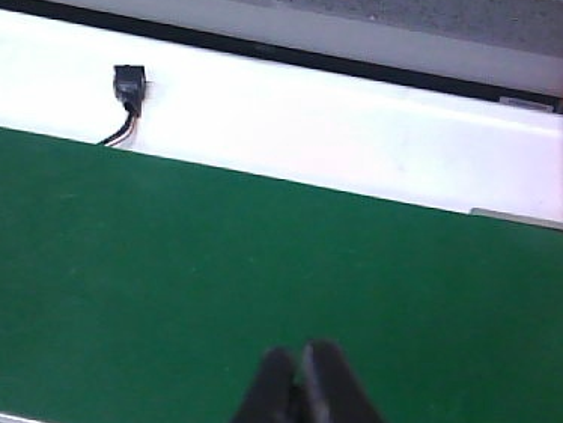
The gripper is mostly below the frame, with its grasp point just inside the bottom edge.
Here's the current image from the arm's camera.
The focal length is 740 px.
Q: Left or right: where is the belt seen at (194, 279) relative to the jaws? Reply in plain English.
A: To line up with the belt seen at (194, 279), the gripper must shift left.
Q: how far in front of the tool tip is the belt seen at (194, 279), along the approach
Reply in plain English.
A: The axial distance from the jaws to the belt seen at (194, 279) is 20 cm.
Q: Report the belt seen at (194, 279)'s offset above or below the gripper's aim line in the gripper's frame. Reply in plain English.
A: The gripper's vertical error to the belt seen at (194, 279), expressed in its own frame, is 8 cm down.
